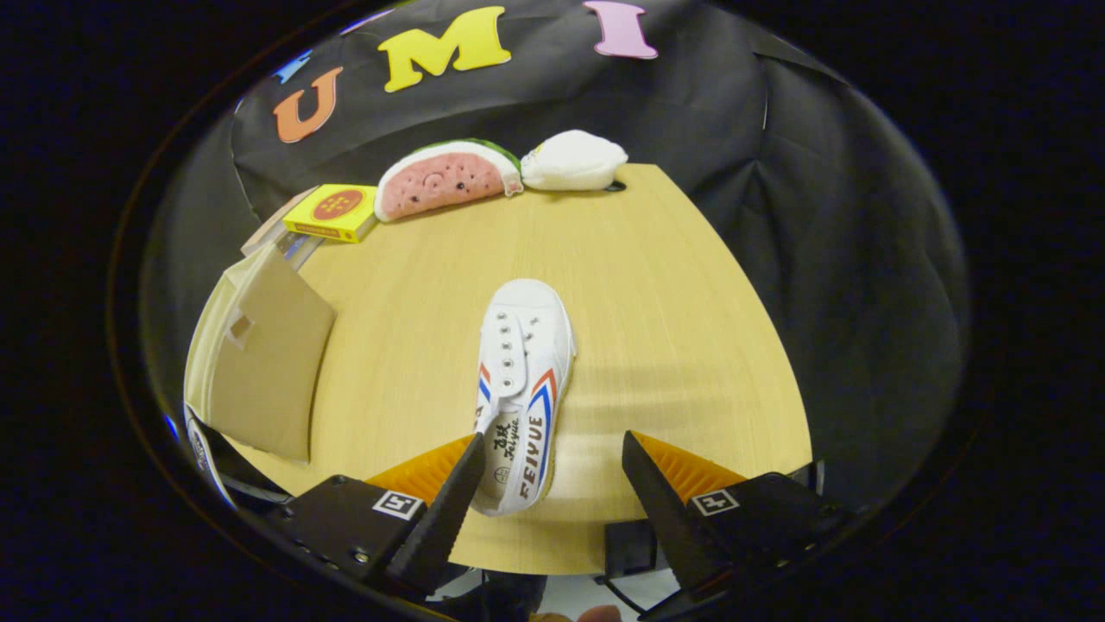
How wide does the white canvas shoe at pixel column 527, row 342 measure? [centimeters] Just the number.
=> 6.2
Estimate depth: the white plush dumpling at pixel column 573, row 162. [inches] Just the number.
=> 15.5
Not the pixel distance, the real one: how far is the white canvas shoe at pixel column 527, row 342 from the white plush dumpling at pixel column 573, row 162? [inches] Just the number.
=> 14.3
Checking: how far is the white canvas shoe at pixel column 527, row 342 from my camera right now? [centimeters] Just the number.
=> 22.3
